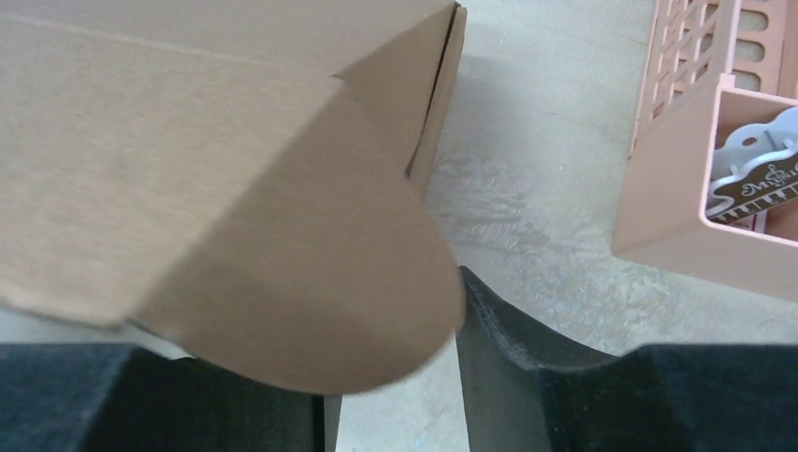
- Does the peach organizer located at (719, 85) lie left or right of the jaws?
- Hmm, right.
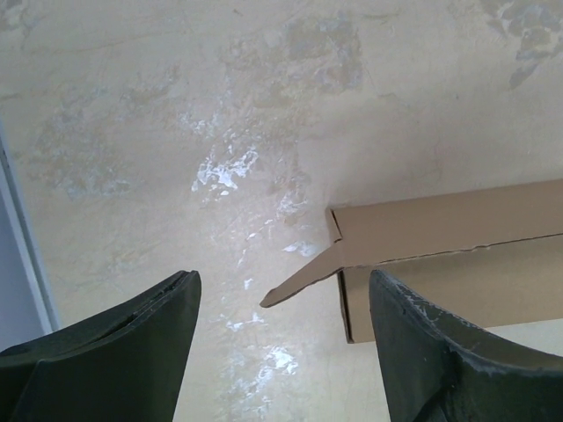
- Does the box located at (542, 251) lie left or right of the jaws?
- Hmm, right.
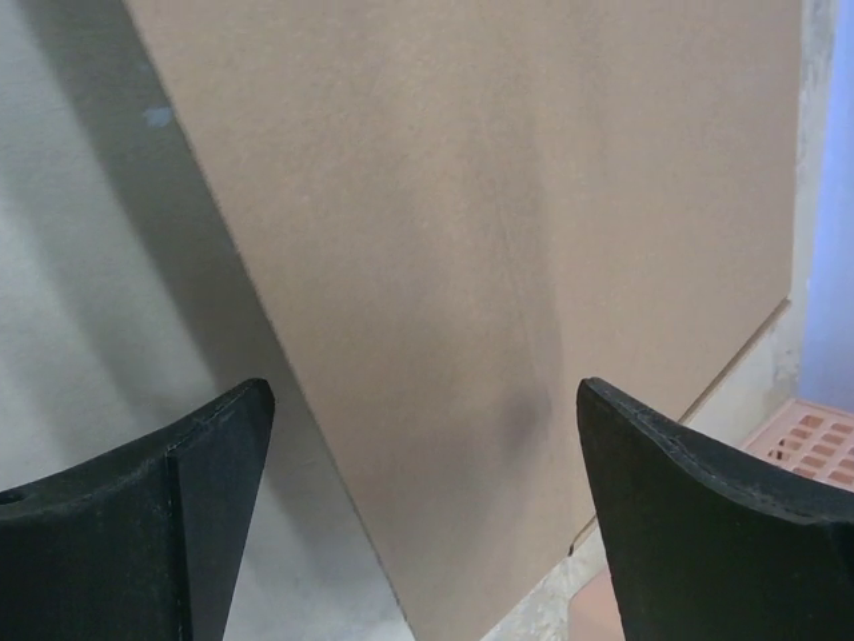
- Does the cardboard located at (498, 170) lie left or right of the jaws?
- Hmm, right.
